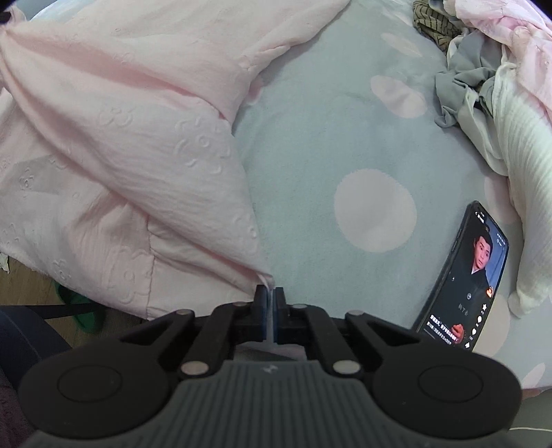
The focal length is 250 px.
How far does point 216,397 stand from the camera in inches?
1.80

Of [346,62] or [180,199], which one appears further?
[346,62]

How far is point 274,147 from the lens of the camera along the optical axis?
0.190 m

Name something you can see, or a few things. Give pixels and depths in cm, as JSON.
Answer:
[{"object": "pink garment", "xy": [113, 144], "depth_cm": 11.6}]

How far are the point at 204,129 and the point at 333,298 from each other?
132 millimetres

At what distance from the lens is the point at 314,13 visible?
25.4 centimetres

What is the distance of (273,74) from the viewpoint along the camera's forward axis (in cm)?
21.5

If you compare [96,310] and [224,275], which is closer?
[224,275]

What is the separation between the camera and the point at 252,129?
193 millimetres

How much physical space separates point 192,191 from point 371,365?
0.368 ft

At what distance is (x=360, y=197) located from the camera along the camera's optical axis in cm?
18.4

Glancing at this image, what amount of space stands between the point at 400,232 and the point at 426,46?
34.9cm

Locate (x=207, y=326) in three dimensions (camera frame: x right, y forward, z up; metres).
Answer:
(-0.021, 0.078, -0.030)

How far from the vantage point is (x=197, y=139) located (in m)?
0.132

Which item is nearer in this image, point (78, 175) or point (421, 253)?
point (78, 175)

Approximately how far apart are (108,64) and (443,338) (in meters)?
0.321

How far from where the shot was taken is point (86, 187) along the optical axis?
12.9cm

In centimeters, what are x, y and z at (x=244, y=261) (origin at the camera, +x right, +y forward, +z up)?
(-1.4, 13.4, -1.5)
